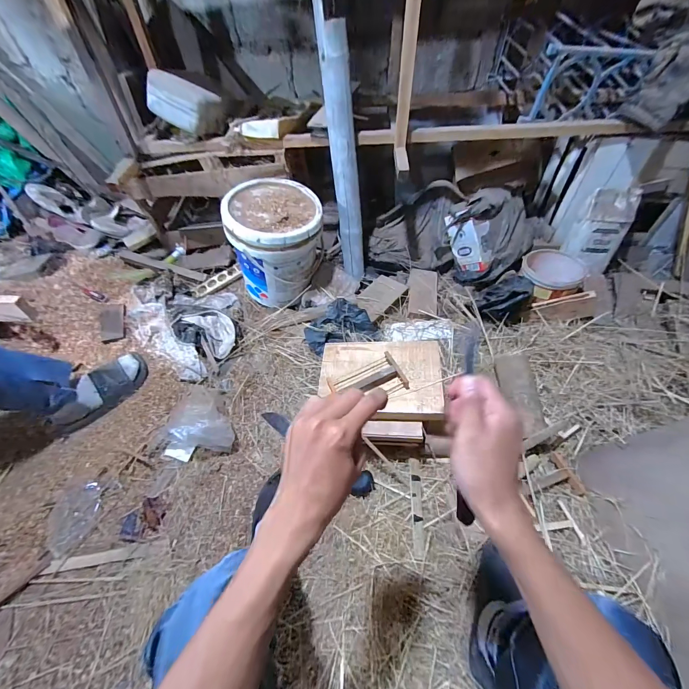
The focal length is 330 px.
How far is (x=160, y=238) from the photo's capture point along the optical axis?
1329mm

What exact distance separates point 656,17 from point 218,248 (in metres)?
1.543

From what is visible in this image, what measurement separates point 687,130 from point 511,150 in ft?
1.534

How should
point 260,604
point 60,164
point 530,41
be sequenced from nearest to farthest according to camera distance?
point 260,604
point 530,41
point 60,164

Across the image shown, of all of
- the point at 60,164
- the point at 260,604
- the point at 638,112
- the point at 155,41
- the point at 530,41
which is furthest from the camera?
the point at 60,164

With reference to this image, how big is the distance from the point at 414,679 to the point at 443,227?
121.2 centimetres

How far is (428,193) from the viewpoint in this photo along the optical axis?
1194mm

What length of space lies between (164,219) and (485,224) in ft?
4.007

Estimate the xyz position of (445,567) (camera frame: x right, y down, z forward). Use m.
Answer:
(0.212, 0.469, 0.685)

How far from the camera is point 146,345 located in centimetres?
103.7

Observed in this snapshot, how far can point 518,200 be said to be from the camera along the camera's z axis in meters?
1.151

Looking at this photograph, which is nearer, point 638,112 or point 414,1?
point 414,1

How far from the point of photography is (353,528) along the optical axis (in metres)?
0.714

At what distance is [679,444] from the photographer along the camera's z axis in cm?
61.4

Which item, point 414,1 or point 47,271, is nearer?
point 414,1

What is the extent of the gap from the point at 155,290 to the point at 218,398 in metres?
0.465

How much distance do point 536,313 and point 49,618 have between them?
4.572 feet

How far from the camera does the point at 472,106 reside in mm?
1272

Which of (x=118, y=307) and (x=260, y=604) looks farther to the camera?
(x=118, y=307)

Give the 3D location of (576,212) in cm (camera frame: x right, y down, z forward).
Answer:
(77.6, -44.4, 109.4)

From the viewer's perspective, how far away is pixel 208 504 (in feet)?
2.579

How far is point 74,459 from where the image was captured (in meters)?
0.840

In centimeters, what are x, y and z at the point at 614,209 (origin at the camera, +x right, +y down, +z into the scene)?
(86.5, -43.2, 104.5)
